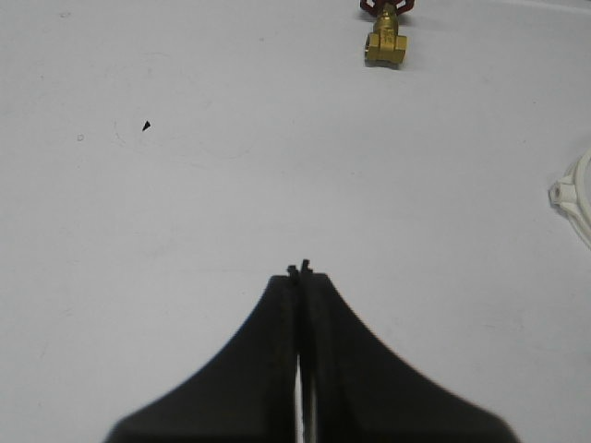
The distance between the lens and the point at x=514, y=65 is 44 cm.
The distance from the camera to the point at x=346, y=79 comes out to 41 cm.
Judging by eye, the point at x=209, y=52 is 42 cm from the camera.
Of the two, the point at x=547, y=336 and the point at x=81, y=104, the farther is the point at x=81, y=104.
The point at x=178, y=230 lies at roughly 33 cm from the camera.
